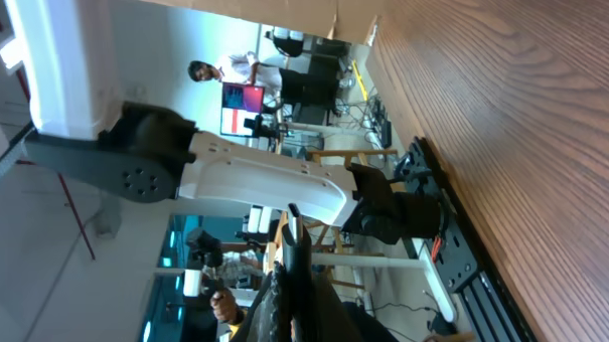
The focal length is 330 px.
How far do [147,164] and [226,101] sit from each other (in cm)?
304.7

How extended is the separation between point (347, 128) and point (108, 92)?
2961 mm

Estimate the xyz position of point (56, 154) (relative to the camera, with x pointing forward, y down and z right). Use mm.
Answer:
(291, -15, -220)

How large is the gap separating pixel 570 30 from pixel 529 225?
0.648ft

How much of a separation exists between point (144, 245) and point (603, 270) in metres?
5.14

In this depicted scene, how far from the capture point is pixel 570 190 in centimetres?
29.6

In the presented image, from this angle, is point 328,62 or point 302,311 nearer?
point 302,311

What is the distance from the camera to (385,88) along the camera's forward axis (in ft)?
2.39

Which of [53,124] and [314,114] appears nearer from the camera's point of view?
[53,124]

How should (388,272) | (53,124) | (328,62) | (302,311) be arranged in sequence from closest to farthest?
1. (302,311)
2. (53,124)
3. (388,272)
4. (328,62)

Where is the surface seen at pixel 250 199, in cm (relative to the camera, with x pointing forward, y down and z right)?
(37.1, 3.2, -6.1)

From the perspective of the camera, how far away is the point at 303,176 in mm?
373

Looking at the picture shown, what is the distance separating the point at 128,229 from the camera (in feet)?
15.39

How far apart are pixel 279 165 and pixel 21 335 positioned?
439.7cm

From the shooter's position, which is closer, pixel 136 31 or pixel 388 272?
pixel 388 272

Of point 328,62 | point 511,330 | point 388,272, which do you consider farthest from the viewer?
point 328,62

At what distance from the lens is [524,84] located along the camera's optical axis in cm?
35.8

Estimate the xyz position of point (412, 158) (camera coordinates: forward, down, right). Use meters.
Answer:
(0.530, -0.021, 0.176)

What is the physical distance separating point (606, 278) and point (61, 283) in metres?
4.95

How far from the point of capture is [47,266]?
3705mm

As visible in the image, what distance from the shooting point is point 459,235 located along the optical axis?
0.40 meters

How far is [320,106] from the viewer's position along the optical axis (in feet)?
12.06

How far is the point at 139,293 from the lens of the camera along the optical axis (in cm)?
419.9
